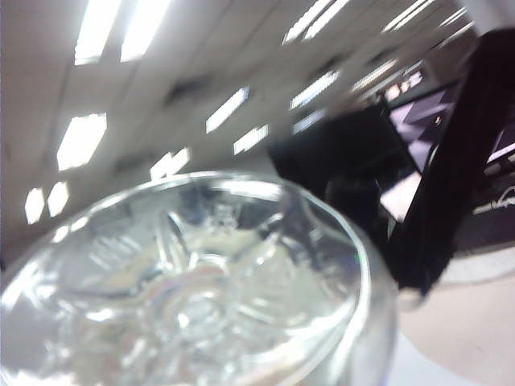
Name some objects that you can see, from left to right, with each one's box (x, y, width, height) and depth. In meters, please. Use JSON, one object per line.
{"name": "black computer monitor", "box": [270, 105, 146, 94], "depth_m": 1.468}
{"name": "black computer monitor", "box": [390, 85, 125, 87], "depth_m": 1.376}

